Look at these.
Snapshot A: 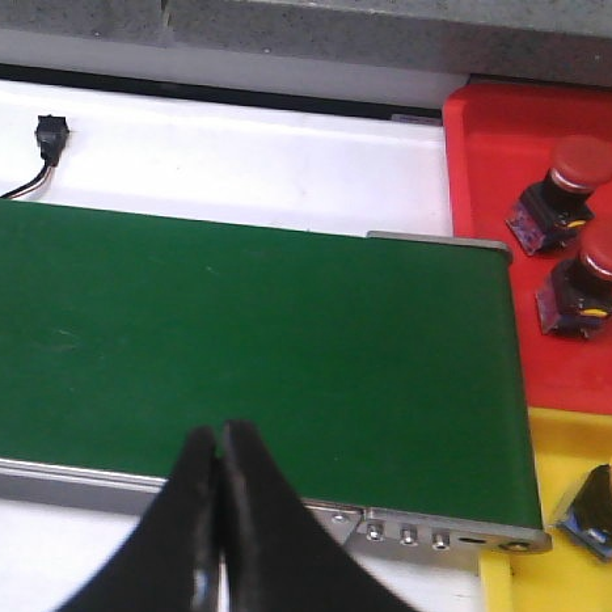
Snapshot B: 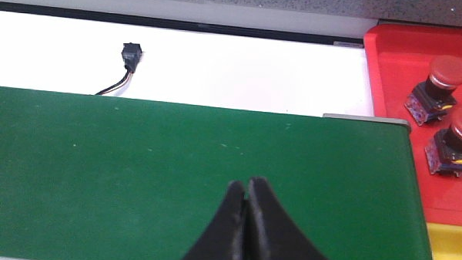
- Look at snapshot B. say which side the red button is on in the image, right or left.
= right
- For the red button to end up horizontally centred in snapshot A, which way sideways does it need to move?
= left
